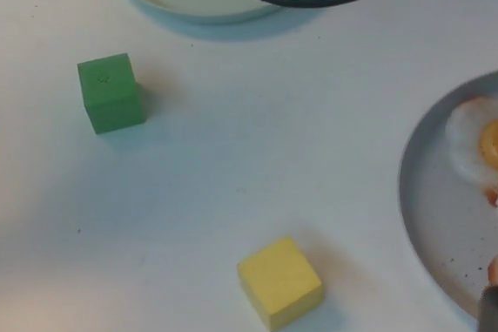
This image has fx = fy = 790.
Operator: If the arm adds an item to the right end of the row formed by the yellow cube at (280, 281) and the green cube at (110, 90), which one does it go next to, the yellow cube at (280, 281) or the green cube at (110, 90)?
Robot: the yellow cube
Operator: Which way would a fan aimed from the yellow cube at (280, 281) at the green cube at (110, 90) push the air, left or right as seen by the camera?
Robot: left
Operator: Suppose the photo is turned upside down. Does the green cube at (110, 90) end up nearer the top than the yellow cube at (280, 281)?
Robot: no
